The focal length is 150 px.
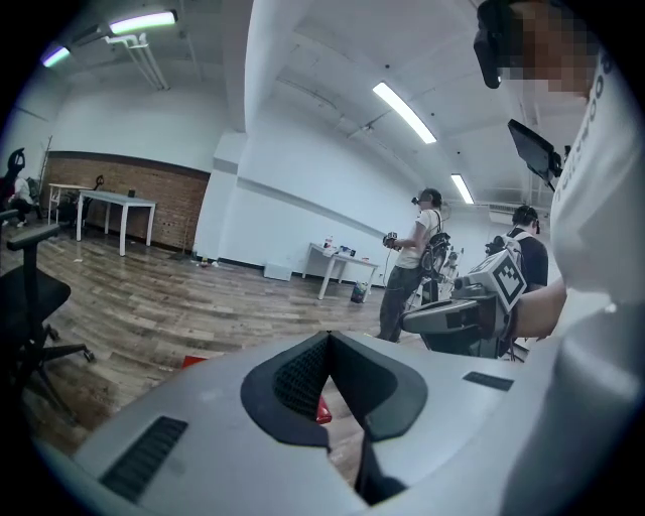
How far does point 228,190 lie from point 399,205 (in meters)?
3.828

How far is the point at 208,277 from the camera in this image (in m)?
1.729

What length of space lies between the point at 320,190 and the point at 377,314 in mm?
2443

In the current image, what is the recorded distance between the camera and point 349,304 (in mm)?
2451

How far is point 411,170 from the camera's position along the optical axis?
3.106m

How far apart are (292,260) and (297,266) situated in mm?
168

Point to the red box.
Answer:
(319, 408)

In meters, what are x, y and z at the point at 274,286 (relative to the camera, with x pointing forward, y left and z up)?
(2.252, 0.794, -0.439)

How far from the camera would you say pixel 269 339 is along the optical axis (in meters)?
1.158

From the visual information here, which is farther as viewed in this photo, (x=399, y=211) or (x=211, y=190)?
(x=399, y=211)

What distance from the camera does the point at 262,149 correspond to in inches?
84.54

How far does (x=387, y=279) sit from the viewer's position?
416.0cm

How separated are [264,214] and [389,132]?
9.412 ft

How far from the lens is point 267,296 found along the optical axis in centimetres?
187.6

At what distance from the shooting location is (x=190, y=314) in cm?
101.0

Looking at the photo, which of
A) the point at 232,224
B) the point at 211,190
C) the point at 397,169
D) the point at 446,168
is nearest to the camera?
the point at 211,190

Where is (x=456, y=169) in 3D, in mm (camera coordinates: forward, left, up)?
(2556, -2934, 2009)

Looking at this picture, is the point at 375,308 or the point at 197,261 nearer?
the point at 197,261
